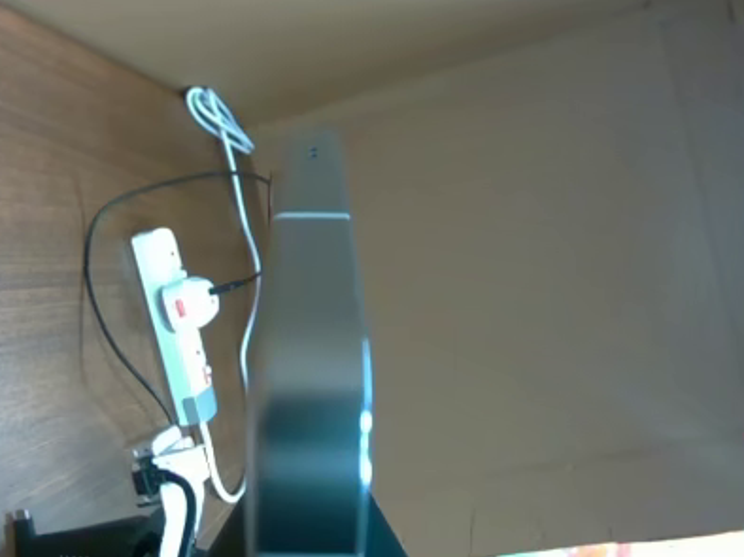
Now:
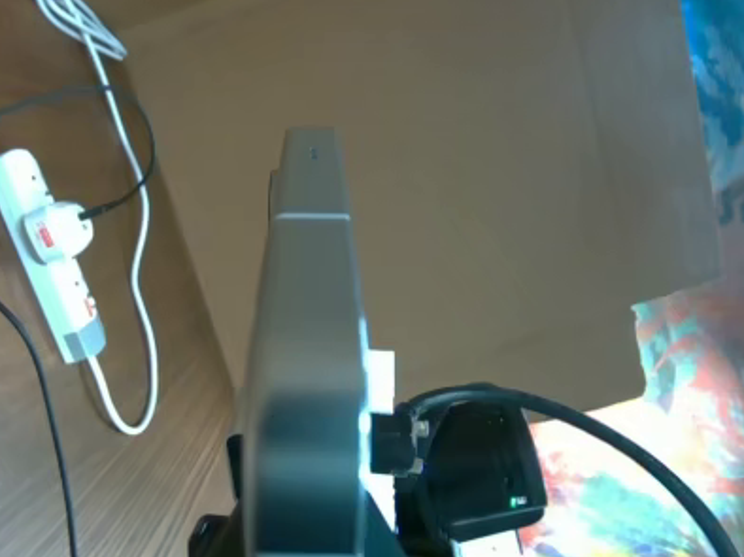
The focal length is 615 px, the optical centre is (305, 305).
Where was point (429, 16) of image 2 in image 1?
[541, 127]
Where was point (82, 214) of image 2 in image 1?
[211, 289]
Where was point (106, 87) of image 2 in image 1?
[234, 176]
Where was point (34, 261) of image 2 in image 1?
[166, 329]
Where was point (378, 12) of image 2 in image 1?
[491, 122]
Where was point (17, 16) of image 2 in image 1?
[170, 114]
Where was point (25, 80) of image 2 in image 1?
[172, 169]
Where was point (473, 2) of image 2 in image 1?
[584, 116]
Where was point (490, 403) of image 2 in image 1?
moved
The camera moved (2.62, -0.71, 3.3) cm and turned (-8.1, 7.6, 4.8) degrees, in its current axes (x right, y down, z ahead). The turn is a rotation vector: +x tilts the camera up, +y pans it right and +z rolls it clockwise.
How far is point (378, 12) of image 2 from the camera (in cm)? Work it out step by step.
In image 1: (491, 122)
Lens distortion: small
Without the rotation = (491, 122) rotated by (8.1, -7.6, -4.8) degrees = (393, 17)
Shift in x = 393 - 378 = 15 px
Pixels from centre = 393 - 305 = 88 px
Depth = (focal length * move right - pixels from centre * move ahead) / shift = (615 * 2.62 - 88 * 3.3) / 15 = (1611.3 - 290.4) / 15 = 1320.9 / 15 = 88.1 cm
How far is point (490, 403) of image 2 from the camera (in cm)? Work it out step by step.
In image 1: it moved, so can't triangulate
Depth by eye ~ 28.8 cm
